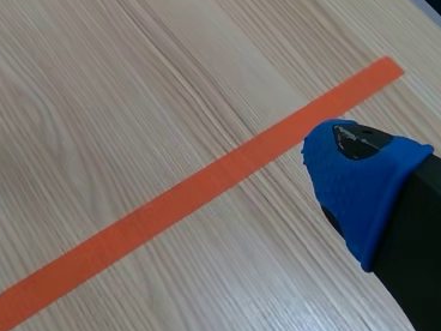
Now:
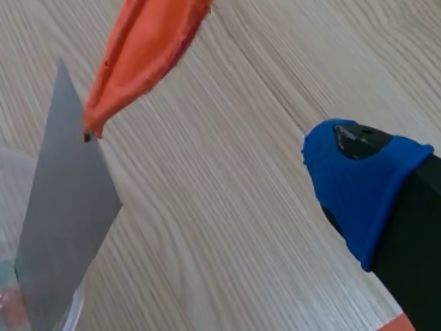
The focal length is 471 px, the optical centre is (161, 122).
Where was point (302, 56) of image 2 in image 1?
out of view
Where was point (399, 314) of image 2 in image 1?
[219, 159]
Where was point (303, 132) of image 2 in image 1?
[153, 43]
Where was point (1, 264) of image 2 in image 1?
out of view
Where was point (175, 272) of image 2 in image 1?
[53, 139]
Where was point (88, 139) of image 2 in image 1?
out of view
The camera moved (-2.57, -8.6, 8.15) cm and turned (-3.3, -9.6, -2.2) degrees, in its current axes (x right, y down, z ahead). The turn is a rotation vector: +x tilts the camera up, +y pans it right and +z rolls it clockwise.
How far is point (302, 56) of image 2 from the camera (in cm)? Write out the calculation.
Match in image 1: out of view, so can't triangulate
Estimated depth ~ 29.4 cm
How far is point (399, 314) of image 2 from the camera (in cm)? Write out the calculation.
Match in image 1: (219, 159)
Lens distortion: too large to triangulate
Estimated depth ~ 23.0 cm
